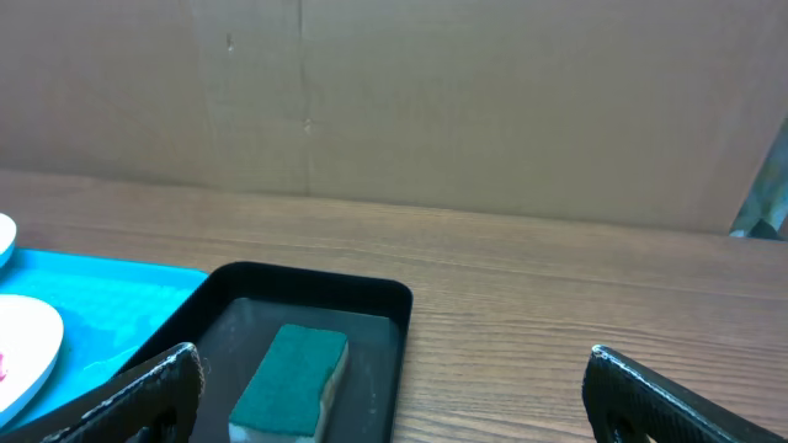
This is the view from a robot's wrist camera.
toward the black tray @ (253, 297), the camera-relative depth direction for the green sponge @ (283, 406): farther
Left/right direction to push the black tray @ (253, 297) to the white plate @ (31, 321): left.
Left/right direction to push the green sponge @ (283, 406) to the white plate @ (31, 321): left.
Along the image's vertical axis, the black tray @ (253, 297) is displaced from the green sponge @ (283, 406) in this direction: up.
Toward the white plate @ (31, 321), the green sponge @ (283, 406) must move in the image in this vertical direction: up.
